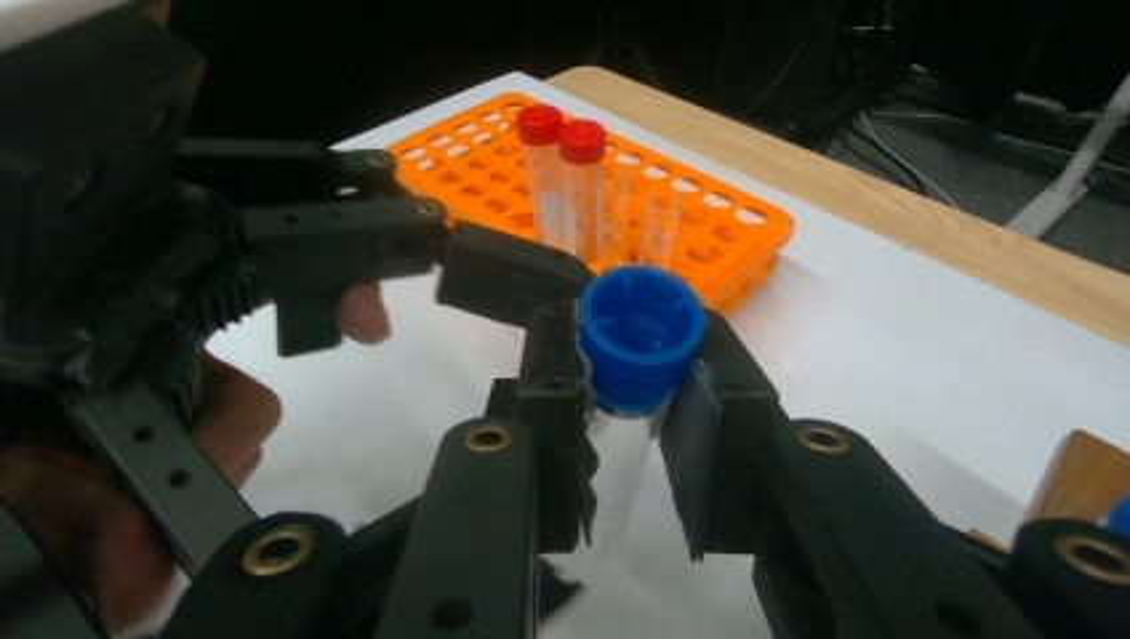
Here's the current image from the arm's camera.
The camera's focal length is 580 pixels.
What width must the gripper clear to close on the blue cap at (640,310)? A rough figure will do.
Probably around 17 mm.
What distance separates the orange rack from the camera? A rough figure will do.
373 mm or so.
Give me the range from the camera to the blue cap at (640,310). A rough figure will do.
96 mm, roughly.
